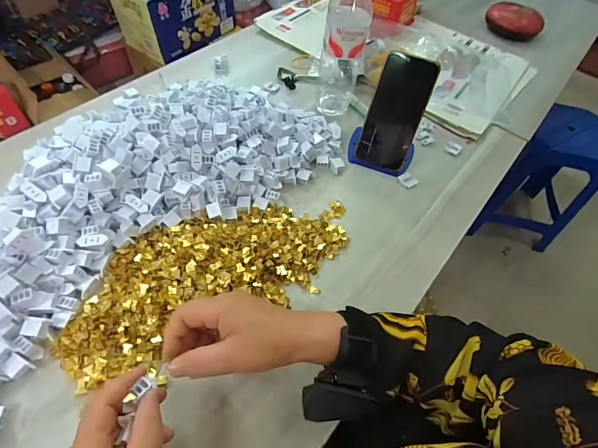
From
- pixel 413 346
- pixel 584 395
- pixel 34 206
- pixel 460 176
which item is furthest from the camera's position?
pixel 460 176

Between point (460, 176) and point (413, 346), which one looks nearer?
point (413, 346)

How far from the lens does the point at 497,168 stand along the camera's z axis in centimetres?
58.6

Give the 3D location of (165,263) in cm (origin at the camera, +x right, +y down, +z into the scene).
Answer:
(-15.7, 4.7, 41.2)

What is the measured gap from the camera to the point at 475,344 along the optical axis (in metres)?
0.303

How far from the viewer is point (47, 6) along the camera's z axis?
1.648 meters

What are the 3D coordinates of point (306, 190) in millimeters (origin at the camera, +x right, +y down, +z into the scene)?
(11, -50, 519)

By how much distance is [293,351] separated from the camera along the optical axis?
29.3cm

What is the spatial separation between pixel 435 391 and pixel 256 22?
30.43 inches

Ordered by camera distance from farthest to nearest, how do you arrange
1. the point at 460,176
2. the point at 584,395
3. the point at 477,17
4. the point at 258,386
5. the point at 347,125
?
the point at 477,17, the point at 347,125, the point at 460,176, the point at 258,386, the point at 584,395

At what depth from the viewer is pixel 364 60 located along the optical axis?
0.645 meters

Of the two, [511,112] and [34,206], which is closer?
[34,206]

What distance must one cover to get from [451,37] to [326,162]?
541 mm

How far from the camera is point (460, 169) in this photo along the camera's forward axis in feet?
1.900

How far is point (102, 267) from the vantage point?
412 mm

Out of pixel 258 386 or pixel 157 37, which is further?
pixel 157 37

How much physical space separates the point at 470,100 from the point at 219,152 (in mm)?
507

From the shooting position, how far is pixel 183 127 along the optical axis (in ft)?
1.532

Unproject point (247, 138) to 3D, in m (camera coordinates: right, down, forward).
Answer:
(-0.074, -0.122, 0.502)

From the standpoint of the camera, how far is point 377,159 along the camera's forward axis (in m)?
0.542

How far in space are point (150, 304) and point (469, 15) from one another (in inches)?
39.58

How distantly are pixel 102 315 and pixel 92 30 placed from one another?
1.801m

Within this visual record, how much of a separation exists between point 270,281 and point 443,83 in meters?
0.559
